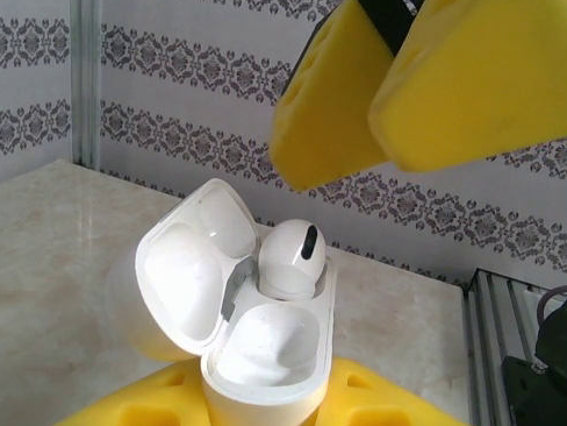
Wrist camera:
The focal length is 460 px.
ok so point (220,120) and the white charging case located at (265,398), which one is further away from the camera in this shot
That's point (220,120).
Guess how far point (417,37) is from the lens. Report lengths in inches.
I'd estimate 3 in.
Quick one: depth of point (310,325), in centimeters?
Maybe 9 cm.
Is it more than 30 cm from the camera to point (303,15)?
Yes.
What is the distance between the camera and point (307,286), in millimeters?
The depth is 98 mm.
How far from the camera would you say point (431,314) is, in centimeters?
That's 59 cm.
